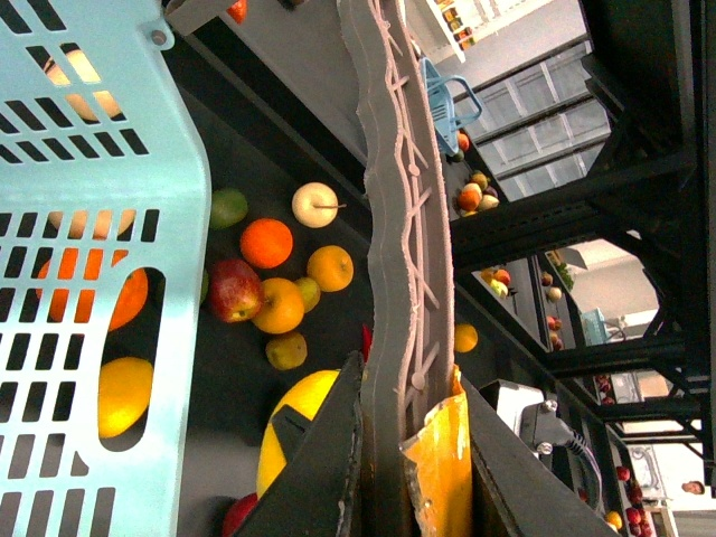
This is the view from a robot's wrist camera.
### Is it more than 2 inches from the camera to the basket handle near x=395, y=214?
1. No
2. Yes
2. Yes

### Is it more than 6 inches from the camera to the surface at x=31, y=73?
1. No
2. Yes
2. Yes

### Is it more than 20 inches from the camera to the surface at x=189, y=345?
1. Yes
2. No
2. No

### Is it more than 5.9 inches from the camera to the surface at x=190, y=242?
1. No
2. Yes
2. Yes

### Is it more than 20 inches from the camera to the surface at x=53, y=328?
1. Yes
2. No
2. No

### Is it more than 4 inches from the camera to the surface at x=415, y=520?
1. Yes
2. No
2. No

